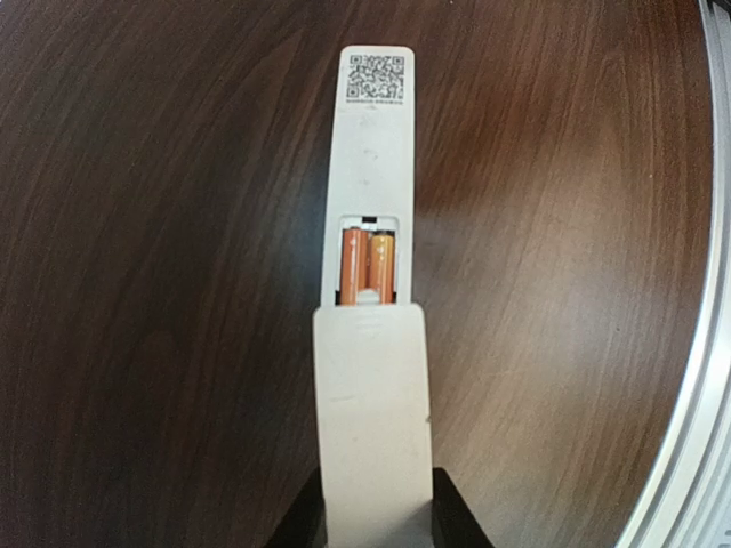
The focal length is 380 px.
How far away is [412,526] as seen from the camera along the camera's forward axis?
0.07 metres

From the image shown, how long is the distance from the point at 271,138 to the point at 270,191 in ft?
0.09

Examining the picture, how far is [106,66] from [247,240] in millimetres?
176

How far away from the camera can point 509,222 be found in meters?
0.17

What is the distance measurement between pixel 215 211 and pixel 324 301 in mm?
77

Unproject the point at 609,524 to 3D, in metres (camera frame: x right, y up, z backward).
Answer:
(0.128, -0.131, -0.155)

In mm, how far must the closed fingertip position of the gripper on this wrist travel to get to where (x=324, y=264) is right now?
87

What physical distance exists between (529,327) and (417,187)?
83 mm

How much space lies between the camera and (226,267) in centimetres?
17.2

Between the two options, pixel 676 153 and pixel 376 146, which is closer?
pixel 376 146

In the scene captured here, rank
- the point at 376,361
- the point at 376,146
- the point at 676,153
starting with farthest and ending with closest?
the point at 676,153
the point at 376,146
the point at 376,361

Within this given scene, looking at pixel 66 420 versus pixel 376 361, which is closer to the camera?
pixel 376 361

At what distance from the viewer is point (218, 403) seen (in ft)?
0.54

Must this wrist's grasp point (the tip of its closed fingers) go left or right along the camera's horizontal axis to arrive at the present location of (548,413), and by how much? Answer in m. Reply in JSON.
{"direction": "right", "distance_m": 0.081}

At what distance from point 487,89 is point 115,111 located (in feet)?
0.71

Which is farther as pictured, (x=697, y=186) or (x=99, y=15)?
(x=99, y=15)

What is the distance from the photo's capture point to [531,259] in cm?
17.0

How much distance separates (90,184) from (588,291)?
0.913ft

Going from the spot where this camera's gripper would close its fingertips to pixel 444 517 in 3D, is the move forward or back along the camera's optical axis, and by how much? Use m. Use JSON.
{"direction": "back", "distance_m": 0.025}

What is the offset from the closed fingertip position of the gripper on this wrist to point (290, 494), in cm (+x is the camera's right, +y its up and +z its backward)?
(-4.1, -4.7, -6.8)

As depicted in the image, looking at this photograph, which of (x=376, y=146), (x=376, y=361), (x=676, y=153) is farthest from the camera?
(x=676, y=153)

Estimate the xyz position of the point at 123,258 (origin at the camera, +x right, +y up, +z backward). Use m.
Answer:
(-0.133, 0.014, -0.173)

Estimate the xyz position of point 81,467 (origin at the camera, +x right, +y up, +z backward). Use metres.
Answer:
(-0.172, -0.107, -0.162)

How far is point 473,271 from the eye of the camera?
17.0 cm

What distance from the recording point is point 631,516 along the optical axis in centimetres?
15.5

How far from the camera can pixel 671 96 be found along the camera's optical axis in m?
0.18

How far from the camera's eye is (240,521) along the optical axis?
0.16 meters
